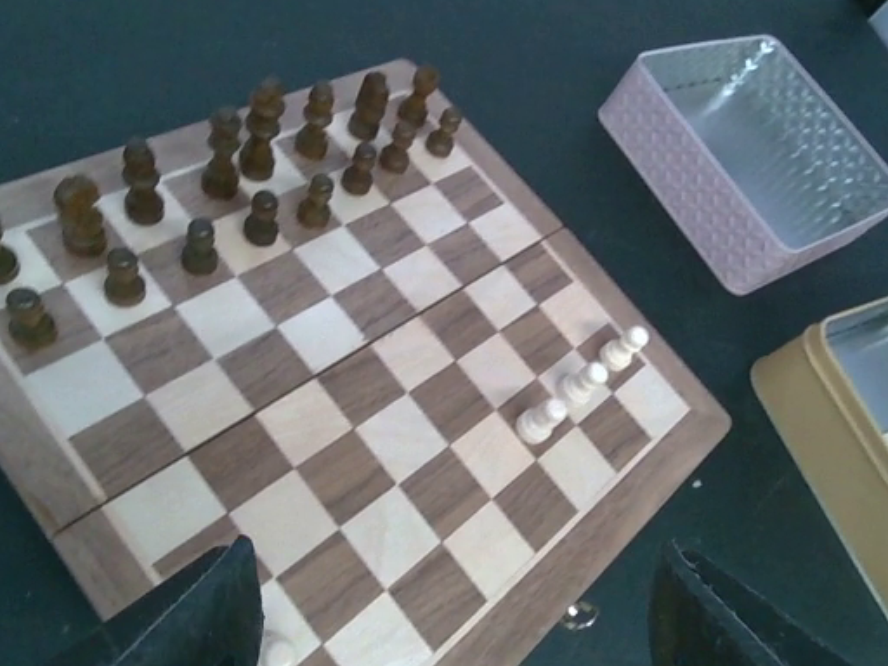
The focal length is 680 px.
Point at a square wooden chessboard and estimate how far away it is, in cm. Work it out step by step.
Location: (314, 398)
Endpoints: (91, 158), (536, 642)
Span in pixels = √((536 − 91)² + (642 − 158)²) = 657 px
Actual span ≈ 28.6 cm
Depth = focal length × actual span ÷ span in pixels = 680 × 28.6 ÷ 657 = 29.6 cm
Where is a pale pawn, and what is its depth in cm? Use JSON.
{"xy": [541, 418], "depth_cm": 30.2}
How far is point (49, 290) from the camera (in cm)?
27.0
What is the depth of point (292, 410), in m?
0.28
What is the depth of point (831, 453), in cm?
38.3
